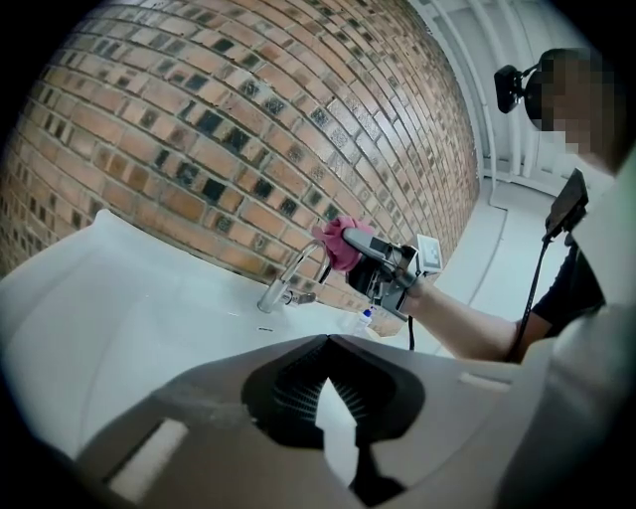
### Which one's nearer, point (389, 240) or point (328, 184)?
point (328, 184)

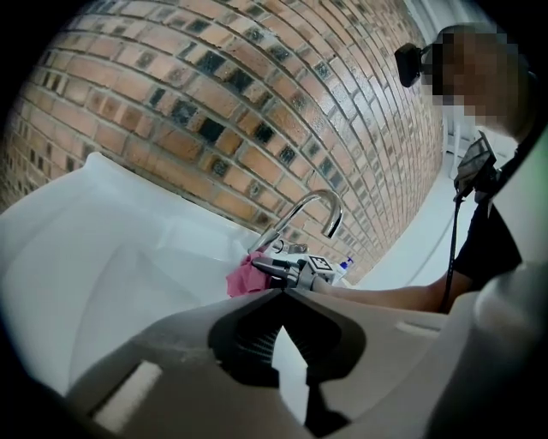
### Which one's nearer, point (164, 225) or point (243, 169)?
point (164, 225)

